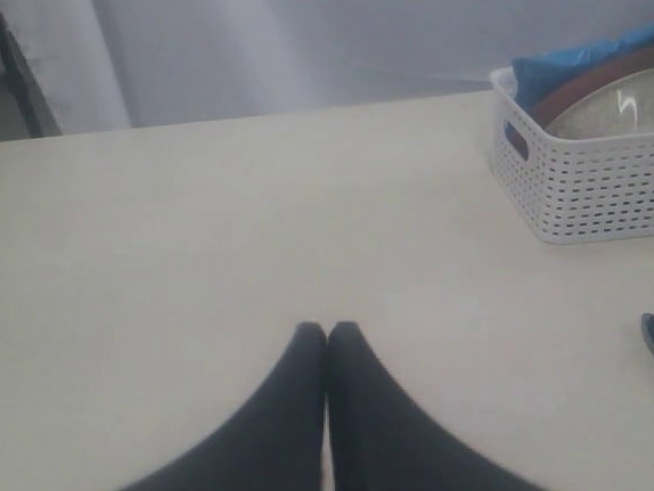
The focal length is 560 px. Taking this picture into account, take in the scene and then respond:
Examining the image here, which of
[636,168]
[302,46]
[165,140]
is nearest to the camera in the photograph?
[636,168]

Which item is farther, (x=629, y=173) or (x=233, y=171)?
(x=233, y=171)

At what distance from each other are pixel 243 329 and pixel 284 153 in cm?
26.1

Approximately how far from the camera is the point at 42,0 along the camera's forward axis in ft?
2.34

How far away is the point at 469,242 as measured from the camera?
0.44 metres

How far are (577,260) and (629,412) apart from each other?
0.13 m

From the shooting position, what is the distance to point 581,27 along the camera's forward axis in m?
0.90

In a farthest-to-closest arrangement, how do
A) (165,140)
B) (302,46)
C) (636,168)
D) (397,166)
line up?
1. (302,46)
2. (165,140)
3. (397,166)
4. (636,168)

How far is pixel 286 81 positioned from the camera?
0.88m

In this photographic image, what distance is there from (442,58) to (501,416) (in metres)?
0.73

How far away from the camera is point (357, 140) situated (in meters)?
0.60

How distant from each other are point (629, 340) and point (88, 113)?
736 mm

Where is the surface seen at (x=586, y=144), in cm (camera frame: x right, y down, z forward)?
(17.5, -6.9, 37.8)

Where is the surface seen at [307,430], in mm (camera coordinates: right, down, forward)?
(-3, 24, 75)

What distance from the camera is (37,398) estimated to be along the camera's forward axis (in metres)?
0.35

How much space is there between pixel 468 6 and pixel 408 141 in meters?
0.41

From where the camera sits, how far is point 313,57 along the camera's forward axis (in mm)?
876

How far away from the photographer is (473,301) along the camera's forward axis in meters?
0.39

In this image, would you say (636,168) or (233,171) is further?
(233,171)

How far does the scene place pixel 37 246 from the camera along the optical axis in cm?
48.6

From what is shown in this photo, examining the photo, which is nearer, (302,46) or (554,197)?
(554,197)

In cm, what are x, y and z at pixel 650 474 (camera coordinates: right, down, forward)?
(15.8, 11.2, 28.1)

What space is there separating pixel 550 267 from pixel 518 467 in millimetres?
168
